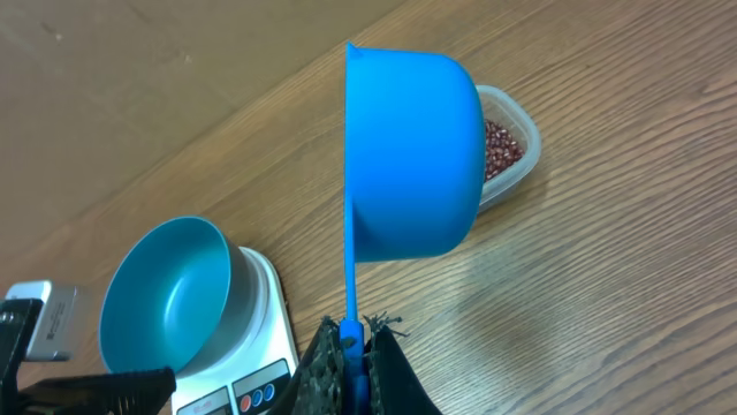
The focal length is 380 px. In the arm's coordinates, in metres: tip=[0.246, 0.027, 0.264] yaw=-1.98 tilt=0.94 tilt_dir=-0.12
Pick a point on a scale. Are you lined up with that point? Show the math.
Scale: at (236, 386)
Going straight down, the gripper lands at: (479, 376)
Offset right in the picture ≈ -0.243 m
Offset up in the picture ≈ -0.011 m
Picture right, in the arm's axes = (cos(yaw), sin(yaw)) = (cos(-1.98), sin(-1.98)) = (-0.398, -0.917)
Picture up, in the arm's axes = (-sin(yaw), cos(yaw)) = (0.917, -0.398)
Move = offset right × picture right + offset up × picture up = -0.243 × (-0.398, -0.917) + (-0.011) × (0.917, -0.398) = (0.087, 0.227) m
Goal = tip + move = (0.246, 0.027) + (0.087, 0.227) = (0.333, 0.254) m
Length of the move = √(0.087² + 0.227²) = 0.243 m
Lined up (within 0.02 m)? 0.243 ≥ 0.02, so no
